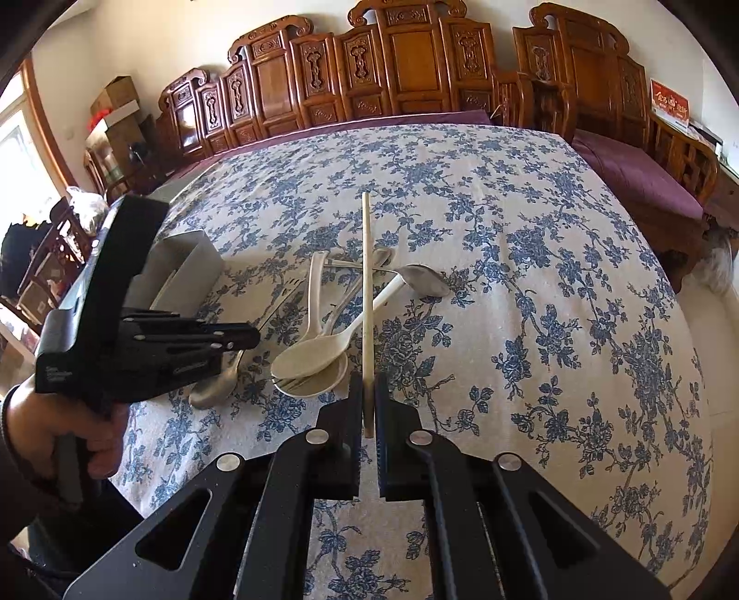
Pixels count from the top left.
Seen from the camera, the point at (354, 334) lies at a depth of 21.5 cm.
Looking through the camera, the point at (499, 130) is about 48.4 cm away.
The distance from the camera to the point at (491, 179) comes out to 34.5 cm.
